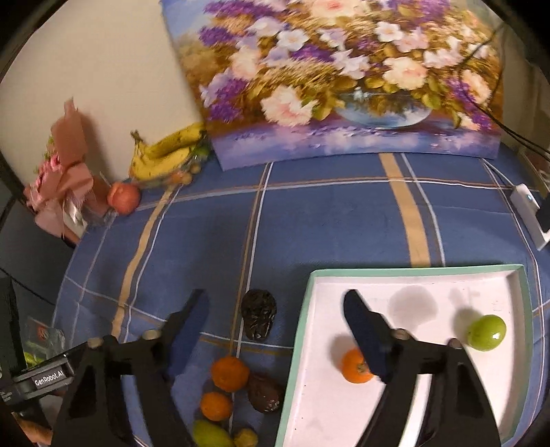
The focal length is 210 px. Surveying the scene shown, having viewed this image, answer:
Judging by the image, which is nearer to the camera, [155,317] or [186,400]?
[186,400]

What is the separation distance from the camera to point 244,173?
0.36 metres

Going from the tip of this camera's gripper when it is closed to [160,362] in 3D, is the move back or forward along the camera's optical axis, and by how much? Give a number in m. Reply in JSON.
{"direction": "back", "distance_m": 0.070}

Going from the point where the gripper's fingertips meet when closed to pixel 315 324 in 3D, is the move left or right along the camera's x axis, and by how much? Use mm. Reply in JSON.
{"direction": "right", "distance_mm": 40}

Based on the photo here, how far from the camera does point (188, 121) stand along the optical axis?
1.245 ft

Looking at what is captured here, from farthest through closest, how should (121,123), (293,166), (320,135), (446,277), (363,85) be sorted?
(121,123)
(293,166)
(320,135)
(363,85)
(446,277)

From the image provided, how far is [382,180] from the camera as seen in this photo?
268 millimetres

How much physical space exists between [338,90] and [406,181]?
166mm

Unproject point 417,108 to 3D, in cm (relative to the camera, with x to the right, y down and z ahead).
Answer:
(22.4, -20.1, 22.8)

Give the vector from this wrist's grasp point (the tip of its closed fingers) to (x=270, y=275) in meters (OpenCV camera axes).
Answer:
(-0.005, 0.009, 0.110)

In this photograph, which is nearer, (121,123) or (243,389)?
(243,389)

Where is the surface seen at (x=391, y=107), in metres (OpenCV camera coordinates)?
(0.180, -0.197, 0.242)

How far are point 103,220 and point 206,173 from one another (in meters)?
0.35

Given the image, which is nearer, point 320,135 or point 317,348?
point 317,348

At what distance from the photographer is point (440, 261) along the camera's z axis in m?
0.18

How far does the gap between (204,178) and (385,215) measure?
326mm

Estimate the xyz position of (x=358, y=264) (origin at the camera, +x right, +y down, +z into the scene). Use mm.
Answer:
(91, 31, 215)

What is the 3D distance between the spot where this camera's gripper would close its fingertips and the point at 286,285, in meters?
0.10

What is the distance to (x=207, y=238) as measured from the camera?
29.7 cm

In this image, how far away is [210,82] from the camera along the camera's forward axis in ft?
0.86

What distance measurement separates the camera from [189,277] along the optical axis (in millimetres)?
269

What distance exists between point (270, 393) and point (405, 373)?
0.14m

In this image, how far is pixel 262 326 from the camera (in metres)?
0.19

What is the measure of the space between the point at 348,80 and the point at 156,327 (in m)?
0.44

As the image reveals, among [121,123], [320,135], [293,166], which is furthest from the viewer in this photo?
[121,123]

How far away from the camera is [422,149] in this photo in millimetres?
273

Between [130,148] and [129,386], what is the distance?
1.757ft
